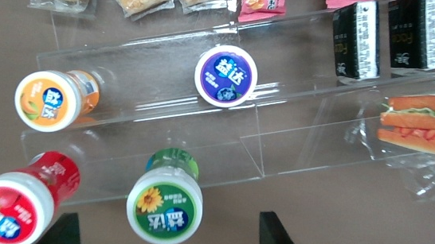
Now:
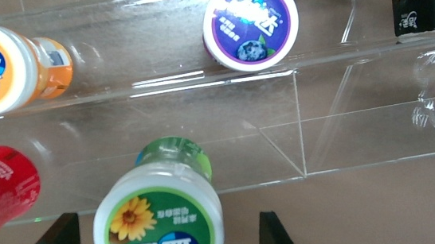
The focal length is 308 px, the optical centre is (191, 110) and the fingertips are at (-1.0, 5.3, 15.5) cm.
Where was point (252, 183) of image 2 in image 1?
[226, 180]
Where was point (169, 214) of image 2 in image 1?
[171, 198]
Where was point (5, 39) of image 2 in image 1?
[63, 81]
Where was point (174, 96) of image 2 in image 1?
[174, 120]
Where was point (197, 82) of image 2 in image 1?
[190, 110]
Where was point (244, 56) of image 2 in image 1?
[221, 97]
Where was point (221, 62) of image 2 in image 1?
[206, 101]
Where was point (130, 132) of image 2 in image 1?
[143, 143]
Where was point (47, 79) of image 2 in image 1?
[84, 104]
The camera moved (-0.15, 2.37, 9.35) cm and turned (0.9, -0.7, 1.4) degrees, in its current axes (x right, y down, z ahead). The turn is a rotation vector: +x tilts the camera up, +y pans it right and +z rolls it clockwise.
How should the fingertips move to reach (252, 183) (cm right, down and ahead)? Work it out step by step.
Same point in image 1: (226, 180)
Lens distortion: small
Corrected for the turn = (226, 180) rotated by (-0.9, 0.7, -1.4) degrees = (232, 184)
Parallax in x = 232 - 252 = -20 px
Pixels from centre = 232 - 191 = 41 px
Depth = (focal length · move right - pixels from centre · move ahead) / parallax = (308 · (-0.15) - 41 · 9.35) / (-20) = (-46.2 - 383.35) / (-20) = -429.55 / (-20) = 21.5 cm
Right of the camera = (x - centre x) · depth / focal length = (252 - 191) · 21.5 / 308 = 4.3 cm
Down from the camera = (y - centre y) · depth / focal length = (183 - 110) · 21.5 / 308 = 5.1 cm
From the fingertips = (right, down, depth) - fingertips = (4.3, 5.1, 21.5) - (-1.0, 5.3, 15.5) = (5.3, -0.2, 6.0) cm
Between the fingers? no
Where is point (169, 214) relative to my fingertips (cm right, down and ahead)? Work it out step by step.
Same point in image 1: (171, 198)
Lens distortion: small, but the parallax is too slight for a reliable depth
Depth by eye ≈ 12.5 cm
Right of the camera = (x - centre x) · depth / focal length = (169 - 191) · 12.5 / 308 = -0.9 cm
Down from the camera = (y - centre y) · depth / focal length = (214 - 110) · 12.5 / 308 = 4.2 cm
From the fingertips = (right, down, depth) - fingertips = (-0.9, 4.2, 12.5) - (-1.0, 5.3, 15.5) = (0.1, -1.1, -3.0) cm
Between the fingers? maybe
